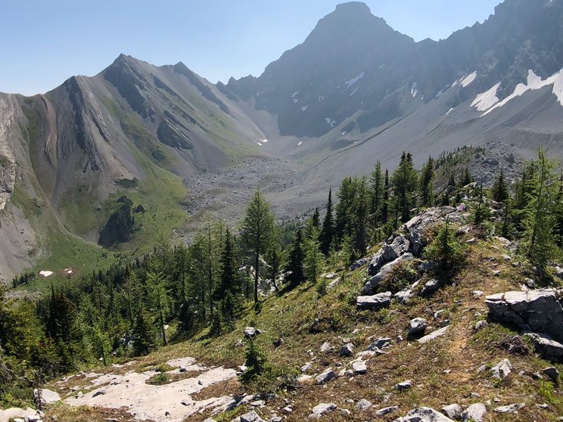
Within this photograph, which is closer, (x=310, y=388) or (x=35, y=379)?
(x=310, y=388)

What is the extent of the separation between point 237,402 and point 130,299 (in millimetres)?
58288

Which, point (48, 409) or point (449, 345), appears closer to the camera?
point (449, 345)

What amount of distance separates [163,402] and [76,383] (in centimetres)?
1706

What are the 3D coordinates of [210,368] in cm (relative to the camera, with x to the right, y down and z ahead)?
(-559, 1221, 3133)

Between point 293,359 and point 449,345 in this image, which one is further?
point 293,359

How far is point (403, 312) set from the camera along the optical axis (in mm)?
24646

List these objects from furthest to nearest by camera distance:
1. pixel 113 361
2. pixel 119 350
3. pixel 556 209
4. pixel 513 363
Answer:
pixel 119 350 > pixel 113 361 > pixel 556 209 > pixel 513 363

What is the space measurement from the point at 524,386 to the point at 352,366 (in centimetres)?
712

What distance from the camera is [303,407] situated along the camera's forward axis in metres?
16.2

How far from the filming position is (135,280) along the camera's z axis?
79628 millimetres

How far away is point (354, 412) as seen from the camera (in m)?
15.1

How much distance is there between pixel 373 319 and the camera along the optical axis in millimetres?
25857

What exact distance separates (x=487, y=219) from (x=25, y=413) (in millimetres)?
36918

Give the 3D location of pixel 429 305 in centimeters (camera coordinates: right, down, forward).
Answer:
(862, 551, 2405)

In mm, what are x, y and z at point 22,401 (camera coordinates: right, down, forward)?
(-15616, 11447, 23864)

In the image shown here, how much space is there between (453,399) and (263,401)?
293 inches

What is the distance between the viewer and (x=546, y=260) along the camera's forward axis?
27.8 meters

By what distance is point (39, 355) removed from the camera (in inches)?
1600

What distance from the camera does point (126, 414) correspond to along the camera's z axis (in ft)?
71.1

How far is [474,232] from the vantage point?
104 feet

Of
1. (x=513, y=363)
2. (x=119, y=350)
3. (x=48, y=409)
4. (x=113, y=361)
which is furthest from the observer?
(x=119, y=350)

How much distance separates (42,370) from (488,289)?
41372 millimetres
